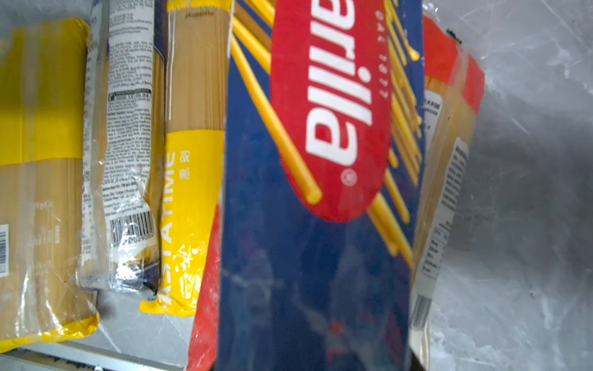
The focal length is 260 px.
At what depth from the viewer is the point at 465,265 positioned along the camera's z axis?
8.62 inches

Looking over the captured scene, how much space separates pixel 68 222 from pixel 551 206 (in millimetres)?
414

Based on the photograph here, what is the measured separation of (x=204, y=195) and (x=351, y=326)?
18.3cm

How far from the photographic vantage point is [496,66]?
22.4 cm

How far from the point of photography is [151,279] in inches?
8.37

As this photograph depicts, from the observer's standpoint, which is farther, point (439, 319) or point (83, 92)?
point (83, 92)

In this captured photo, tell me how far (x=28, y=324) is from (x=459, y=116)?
0.358 m

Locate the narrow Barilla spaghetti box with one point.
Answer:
(318, 184)

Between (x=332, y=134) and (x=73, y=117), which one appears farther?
(x=73, y=117)

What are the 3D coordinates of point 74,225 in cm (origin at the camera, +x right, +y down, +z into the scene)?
(-18.5, 3.0, 23.3)

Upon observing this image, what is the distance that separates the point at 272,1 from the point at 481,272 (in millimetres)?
251

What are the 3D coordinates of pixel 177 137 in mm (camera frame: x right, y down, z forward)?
(-97, -38, 220)

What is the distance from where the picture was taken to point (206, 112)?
0.720ft

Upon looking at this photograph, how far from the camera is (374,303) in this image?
5.5 cm

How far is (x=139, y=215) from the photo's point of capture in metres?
0.208

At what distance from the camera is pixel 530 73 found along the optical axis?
0.221 metres

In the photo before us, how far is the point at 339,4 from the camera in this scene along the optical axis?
0.242 ft
